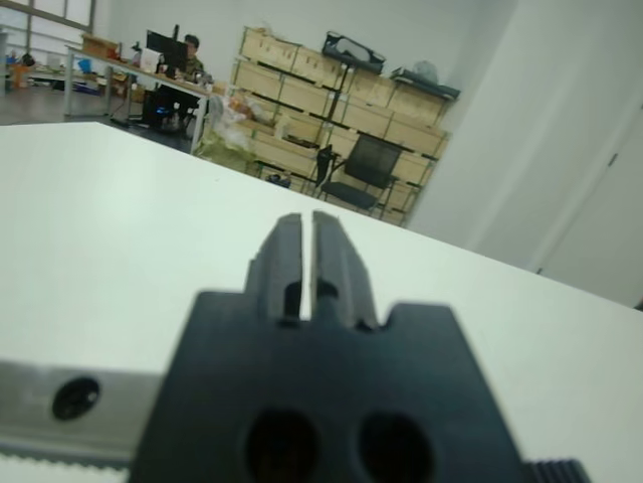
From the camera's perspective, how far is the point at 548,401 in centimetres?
27.7

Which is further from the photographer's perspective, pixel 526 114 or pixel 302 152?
pixel 302 152

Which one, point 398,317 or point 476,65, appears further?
point 476,65

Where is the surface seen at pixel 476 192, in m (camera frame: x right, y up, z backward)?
(1.444, 0.418, -2.474)

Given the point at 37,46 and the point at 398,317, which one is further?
the point at 37,46

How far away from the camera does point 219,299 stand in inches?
2.45

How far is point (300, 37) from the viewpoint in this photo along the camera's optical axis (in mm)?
3247

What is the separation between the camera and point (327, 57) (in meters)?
3.097

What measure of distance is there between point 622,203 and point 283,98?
2.963 metres

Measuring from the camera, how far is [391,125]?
3030mm

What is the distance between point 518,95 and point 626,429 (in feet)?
8.979

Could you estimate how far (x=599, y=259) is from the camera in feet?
6.298

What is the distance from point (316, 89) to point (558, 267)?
268.5 cm

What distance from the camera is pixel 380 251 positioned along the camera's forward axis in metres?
0.502

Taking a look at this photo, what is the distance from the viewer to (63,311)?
203 mm

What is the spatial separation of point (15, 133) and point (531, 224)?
286.7 centimetres

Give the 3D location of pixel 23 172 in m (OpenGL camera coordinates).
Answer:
(-0.341, 0.085, -0.354)

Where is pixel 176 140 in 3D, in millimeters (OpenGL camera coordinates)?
(-1628, 1309, -3789)

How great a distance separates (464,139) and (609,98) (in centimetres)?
93.9

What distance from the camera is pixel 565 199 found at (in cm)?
219.2

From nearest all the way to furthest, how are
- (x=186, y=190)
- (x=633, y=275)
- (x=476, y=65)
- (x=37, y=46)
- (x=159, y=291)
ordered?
(x=159, y=291)
(x=186, y=190)
(x=633, y=275)
(x=476, y=65)
(x=37, y=46)

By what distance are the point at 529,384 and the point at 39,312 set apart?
0.427 m

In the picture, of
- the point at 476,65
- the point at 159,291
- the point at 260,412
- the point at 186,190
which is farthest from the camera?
the point at 476,65
